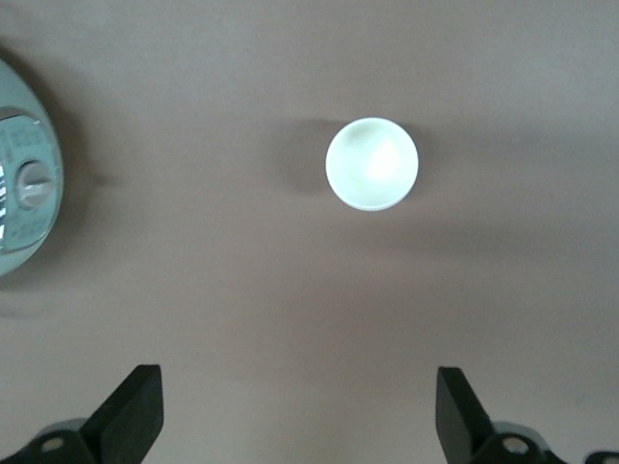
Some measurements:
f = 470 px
Of the spot at pixel [382, 138] and the spot at pixel [611, 202], nearest the camera position is the spot at pixel [382, 138].
In this photo, of the spot at pixel [378, 61] and the spot at pixel [246, 372], the more distant one is the spot at pixel [246, 372].
As the crow flies, the spot at pixel [563, 99] to the spot at pixel [378, 61] is 0.188 m.
Going straight from the spot at pixel [246, 372] to the spot at pixel [450, 21] covers 0.430 m.
Going straight from the spot at pixel [609, 152] to the spot at pixel [611, 202] covers 0.054 m.
The depth at the spot at pixel [450, 21] is 0.427 m.
